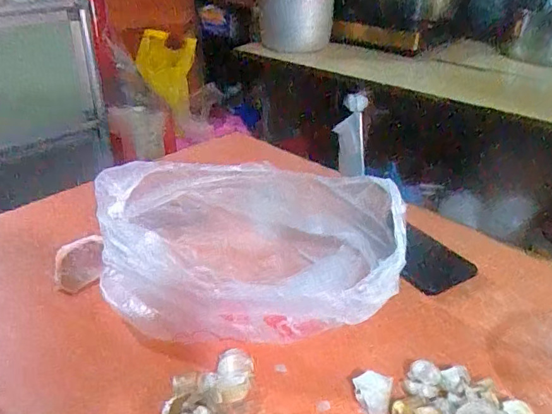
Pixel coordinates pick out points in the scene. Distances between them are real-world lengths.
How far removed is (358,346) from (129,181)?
10.10 inches

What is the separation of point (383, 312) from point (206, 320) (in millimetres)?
161

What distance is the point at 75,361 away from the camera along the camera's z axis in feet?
1.361

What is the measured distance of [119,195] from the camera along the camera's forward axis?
462 millimetres

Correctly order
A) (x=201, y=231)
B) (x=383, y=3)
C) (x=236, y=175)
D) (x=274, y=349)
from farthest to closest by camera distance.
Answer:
(x=201, y=231), (x=236, y=175), (x=274, y=349), (x=383, y=3)

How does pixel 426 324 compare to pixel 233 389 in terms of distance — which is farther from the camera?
pixel 426 324

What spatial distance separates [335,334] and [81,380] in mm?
216

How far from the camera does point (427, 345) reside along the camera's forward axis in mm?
432

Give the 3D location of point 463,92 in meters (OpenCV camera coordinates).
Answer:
(0.156, -0.096, 0.406)

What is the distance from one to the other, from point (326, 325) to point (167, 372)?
14.0 centimetres

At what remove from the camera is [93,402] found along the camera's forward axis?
1.241ft

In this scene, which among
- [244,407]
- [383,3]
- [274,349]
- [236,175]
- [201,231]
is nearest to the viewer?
[383,3]

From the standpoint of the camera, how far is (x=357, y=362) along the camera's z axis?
0.415 metres

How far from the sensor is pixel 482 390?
378 mm

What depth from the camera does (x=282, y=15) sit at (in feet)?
0.779

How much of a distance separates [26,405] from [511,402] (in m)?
0.373

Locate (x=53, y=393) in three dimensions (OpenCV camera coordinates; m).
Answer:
(-0.178, 0.149, 0.389)

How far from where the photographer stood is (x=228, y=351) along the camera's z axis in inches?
15.88

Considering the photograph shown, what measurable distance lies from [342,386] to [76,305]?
26.7 cm

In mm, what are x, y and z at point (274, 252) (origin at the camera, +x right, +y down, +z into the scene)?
(-2, 49, 524)

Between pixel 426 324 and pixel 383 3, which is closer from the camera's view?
pixel 383 3

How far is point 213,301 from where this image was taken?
41.5 centimetres

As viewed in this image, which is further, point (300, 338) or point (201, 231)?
point (201, 231)
